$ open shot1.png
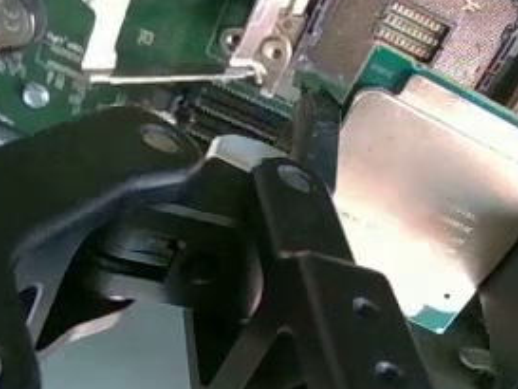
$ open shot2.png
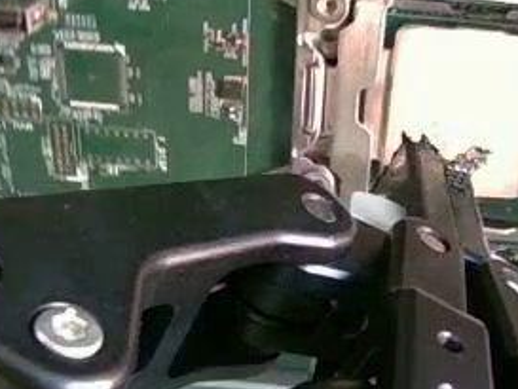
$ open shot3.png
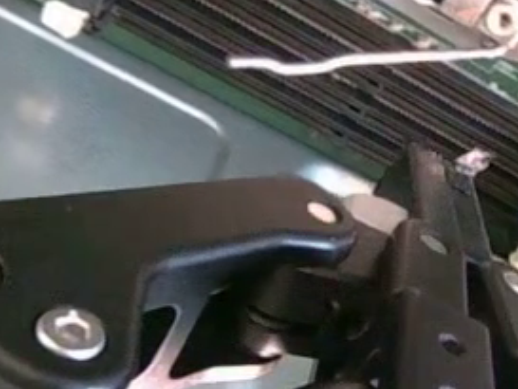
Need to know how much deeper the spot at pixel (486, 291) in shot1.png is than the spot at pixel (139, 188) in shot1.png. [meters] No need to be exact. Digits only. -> 0.05
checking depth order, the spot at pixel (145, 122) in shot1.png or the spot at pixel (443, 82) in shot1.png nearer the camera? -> spot at pixel (145, 122) in shot1.png
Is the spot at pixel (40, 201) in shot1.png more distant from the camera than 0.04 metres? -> Yes.
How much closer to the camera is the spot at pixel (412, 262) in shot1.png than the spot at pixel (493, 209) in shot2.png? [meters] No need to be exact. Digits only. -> 0.04
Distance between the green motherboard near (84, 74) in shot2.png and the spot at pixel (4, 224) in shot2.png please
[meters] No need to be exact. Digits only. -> 0.12
